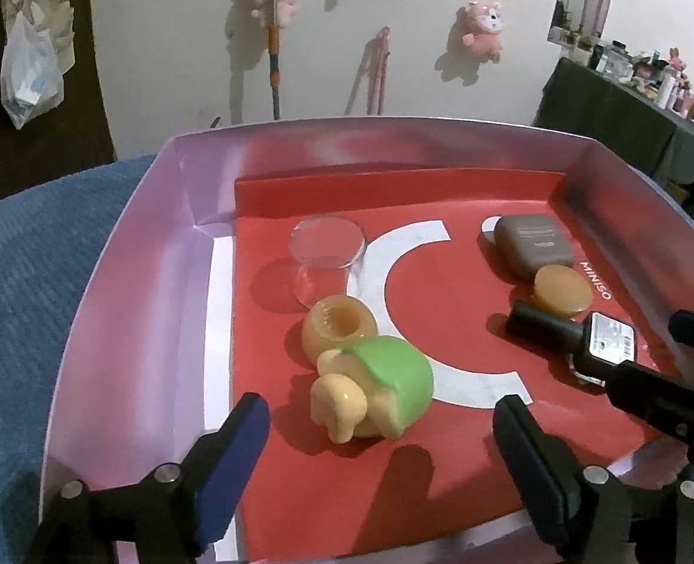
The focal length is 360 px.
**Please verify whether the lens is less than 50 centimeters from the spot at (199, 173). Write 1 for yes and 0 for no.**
1

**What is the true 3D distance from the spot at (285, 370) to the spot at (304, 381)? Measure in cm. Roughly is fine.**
Roughly 1 centimeter in a straight line.

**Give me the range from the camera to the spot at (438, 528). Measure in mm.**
The depth is 111 millimeters.

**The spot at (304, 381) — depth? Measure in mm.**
Close to 158 millimeters.

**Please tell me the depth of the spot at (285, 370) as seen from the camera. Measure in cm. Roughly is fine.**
Roughly 16 centimeters from the viewpoint.

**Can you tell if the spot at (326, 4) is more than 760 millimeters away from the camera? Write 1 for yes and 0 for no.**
1

